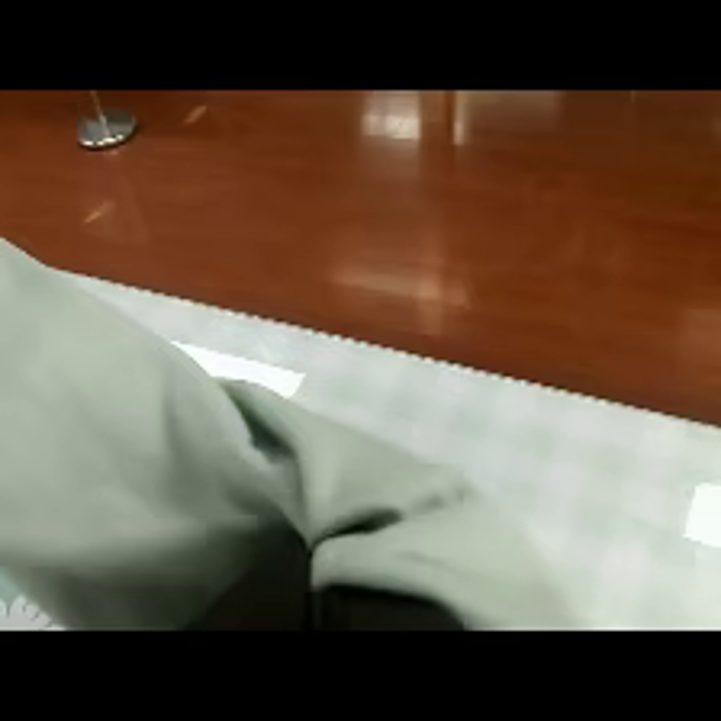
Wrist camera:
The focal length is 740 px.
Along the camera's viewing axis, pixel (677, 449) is 747 millimetres out.
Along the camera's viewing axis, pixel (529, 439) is 782 millimetres out.
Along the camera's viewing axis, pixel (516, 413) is 801 millimetres out.
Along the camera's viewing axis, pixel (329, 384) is 860 millimetres out.
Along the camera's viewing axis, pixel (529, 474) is 757 millimetres out.
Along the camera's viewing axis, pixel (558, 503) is 734 millimetres out.
